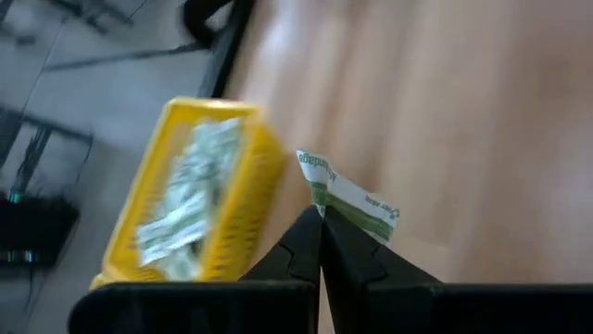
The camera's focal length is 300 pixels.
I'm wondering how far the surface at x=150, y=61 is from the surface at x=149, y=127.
about 0.62 m
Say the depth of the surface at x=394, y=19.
about 0.23 m
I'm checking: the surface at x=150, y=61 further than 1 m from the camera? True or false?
true
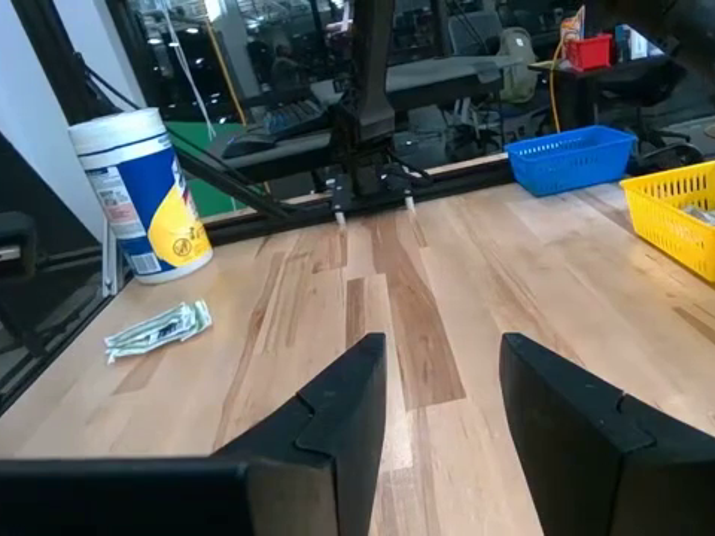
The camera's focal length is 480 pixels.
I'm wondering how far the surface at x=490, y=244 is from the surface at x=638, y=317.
about 0.21 m
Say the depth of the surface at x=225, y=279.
about 0.64 m
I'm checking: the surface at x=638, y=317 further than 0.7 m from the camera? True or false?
false
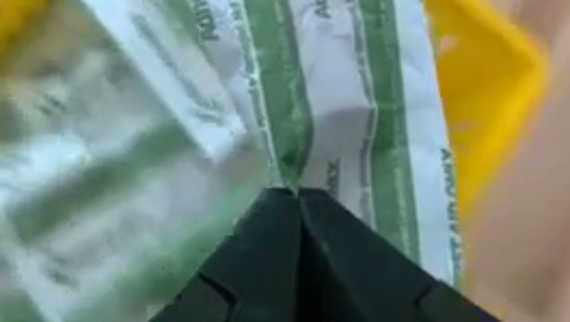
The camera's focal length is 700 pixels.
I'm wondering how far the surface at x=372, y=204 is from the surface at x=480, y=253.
about 0.11 m
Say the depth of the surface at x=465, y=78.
about 0.17 m
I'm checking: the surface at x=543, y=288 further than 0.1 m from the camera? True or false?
true
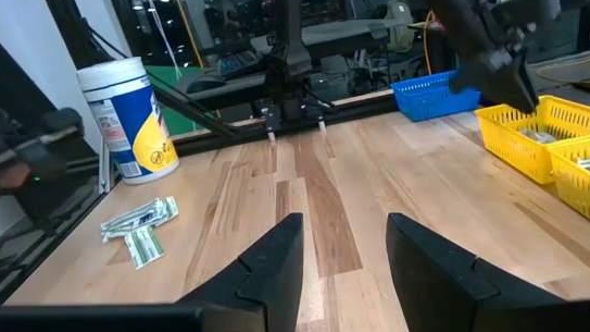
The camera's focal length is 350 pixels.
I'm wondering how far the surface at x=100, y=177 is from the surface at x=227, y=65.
about 0.58 m
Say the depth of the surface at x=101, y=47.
about 0.65 m
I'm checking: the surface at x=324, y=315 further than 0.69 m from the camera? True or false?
false
